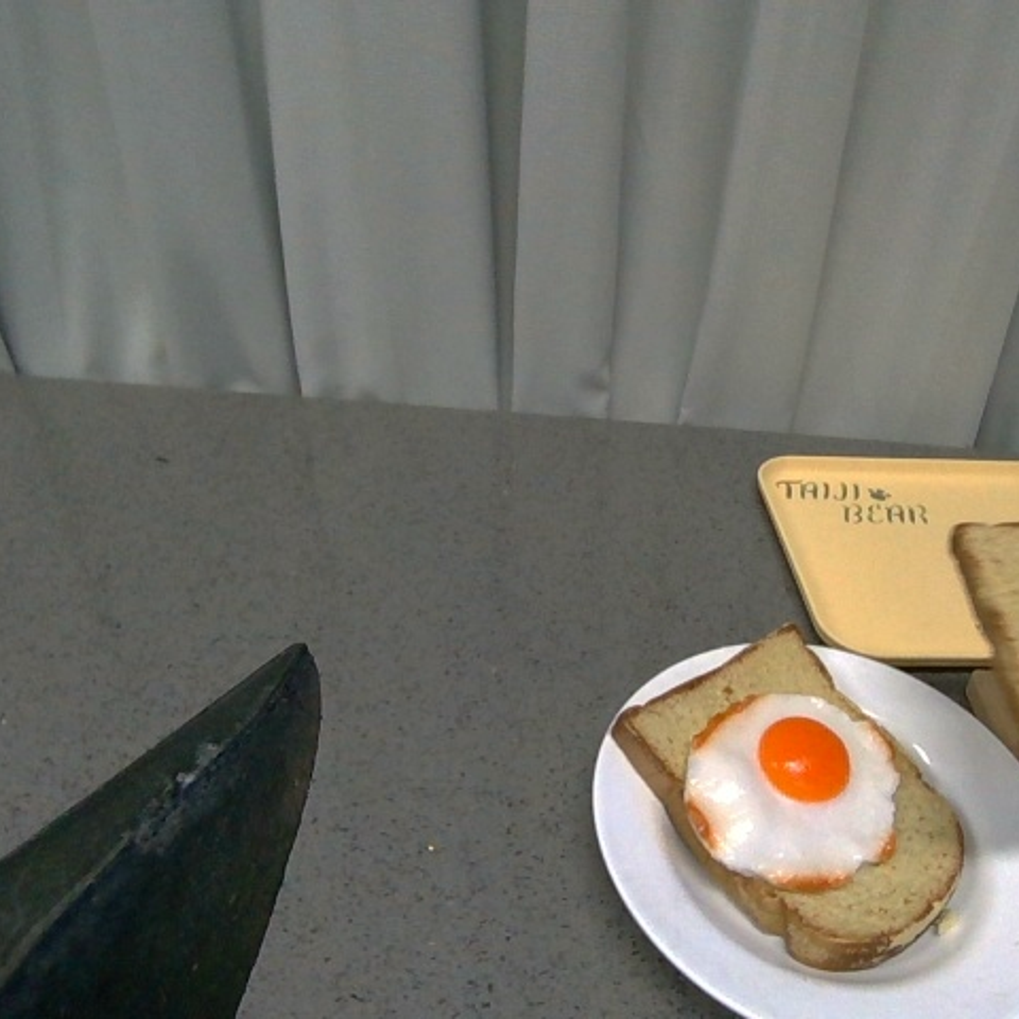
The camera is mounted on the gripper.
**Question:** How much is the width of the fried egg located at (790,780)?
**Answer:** My estimate is 0.084 m.

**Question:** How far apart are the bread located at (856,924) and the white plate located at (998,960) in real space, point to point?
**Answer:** I get 0.057 m.

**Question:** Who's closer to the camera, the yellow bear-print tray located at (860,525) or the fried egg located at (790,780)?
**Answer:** The fried egg sits closer.

